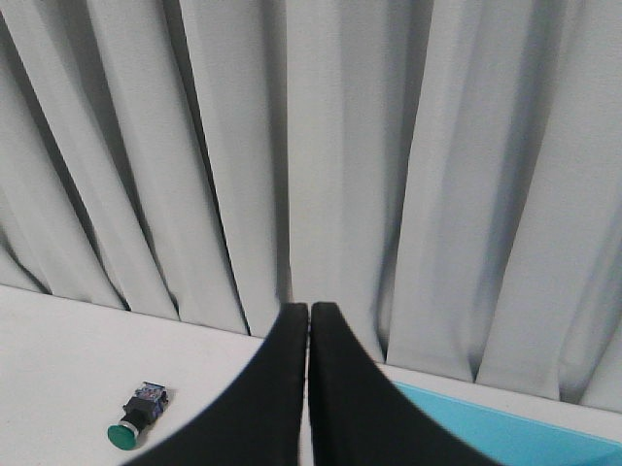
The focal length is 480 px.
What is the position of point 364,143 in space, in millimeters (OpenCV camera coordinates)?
(56, -77, 468)

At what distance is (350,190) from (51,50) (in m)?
0.342

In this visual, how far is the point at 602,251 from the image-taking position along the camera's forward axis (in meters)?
0.460

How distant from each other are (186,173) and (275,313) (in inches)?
9.17

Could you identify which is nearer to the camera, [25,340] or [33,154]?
[33,154]

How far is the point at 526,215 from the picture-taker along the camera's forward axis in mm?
463

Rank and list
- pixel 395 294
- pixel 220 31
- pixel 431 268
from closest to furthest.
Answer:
pixel 220 31 → pixel 431 268 → pixel 395 294

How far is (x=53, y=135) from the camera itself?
1.885ft

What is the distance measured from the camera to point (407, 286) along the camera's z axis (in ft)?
1.819

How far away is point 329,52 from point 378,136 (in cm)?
9.3

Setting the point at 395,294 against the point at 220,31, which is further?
the point at 395,294

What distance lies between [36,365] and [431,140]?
648 mm

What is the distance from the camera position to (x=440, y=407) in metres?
0.507

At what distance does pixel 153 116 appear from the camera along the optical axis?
52.4cm

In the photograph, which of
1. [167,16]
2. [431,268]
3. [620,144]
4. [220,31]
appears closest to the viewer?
[620,144]

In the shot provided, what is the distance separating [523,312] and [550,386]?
5.47 inches

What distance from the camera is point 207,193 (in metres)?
0.587

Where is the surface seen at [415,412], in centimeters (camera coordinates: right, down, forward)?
(1.6, 2.8, 7.0)

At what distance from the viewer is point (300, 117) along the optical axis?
467mm

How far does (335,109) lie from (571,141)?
20.4 centimetres

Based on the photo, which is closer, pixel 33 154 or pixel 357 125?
pixel 357 125

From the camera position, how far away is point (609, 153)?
15.78 inches

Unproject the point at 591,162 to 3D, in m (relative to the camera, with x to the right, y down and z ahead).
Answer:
(0.240, -0.050, 0.410)
